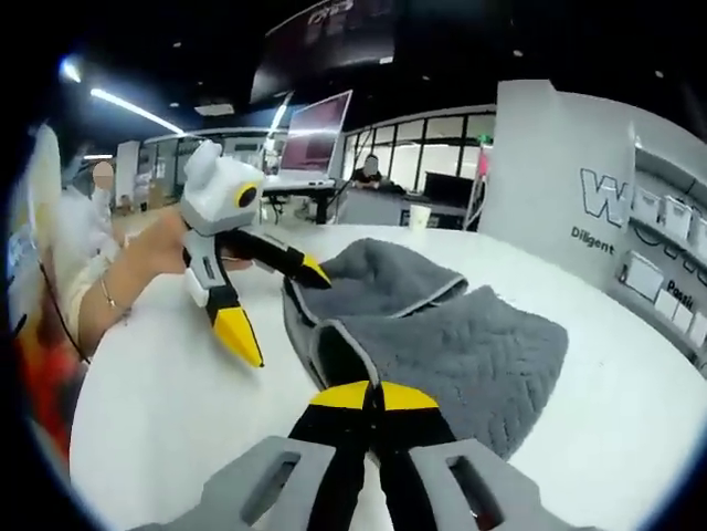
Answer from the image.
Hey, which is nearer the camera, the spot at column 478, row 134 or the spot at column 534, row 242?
spot at column 534, row 242
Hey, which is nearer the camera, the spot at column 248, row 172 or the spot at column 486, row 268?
spot at column 248, row 172
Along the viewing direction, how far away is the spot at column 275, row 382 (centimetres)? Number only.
16.3
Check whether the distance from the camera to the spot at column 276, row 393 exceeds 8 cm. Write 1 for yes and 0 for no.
1
